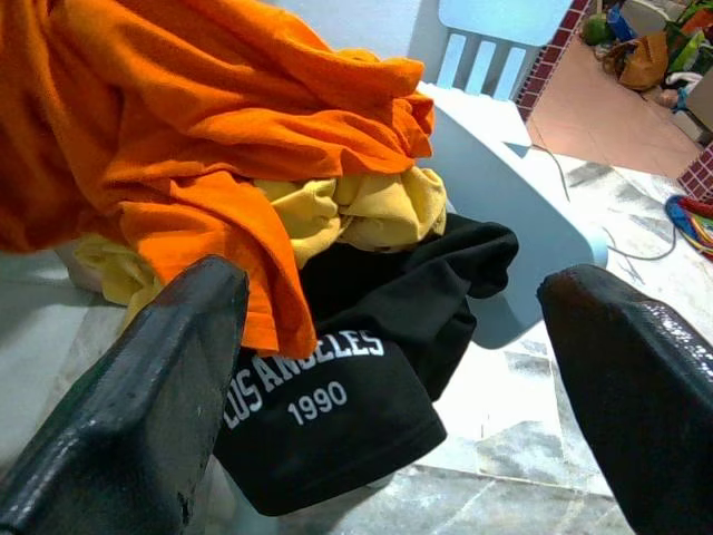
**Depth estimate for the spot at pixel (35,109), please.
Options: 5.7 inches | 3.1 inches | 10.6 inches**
10.6 inches

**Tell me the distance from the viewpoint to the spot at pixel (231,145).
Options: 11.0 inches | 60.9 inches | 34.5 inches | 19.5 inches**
11.0 inches

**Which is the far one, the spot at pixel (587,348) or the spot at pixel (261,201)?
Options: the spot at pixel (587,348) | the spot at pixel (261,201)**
the spot at pixel (261,201)

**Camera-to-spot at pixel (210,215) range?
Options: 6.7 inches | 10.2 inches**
10.2 inches

